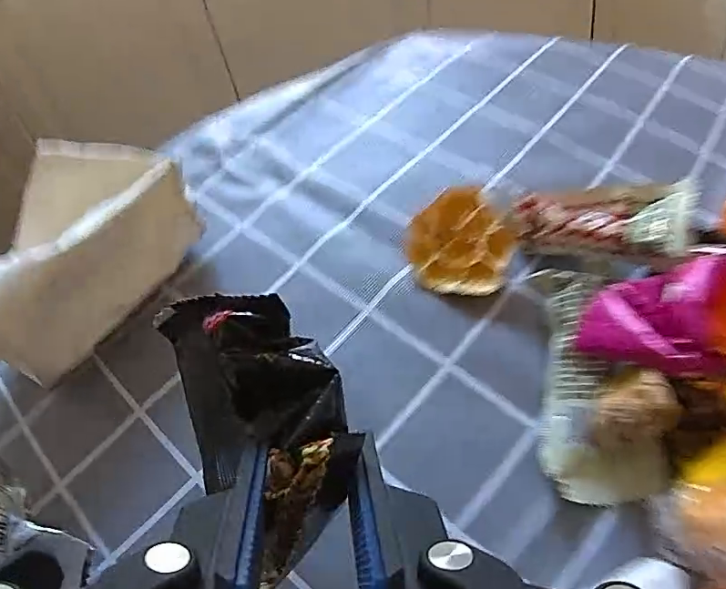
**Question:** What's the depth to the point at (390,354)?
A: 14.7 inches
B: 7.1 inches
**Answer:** B

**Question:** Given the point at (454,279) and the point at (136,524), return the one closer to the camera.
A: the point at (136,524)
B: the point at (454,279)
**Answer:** A

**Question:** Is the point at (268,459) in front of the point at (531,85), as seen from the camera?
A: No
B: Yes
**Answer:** B

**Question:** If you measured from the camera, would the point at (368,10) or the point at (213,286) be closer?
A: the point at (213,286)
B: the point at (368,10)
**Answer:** A

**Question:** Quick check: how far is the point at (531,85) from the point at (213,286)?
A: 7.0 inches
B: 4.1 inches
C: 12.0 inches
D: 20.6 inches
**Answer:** A

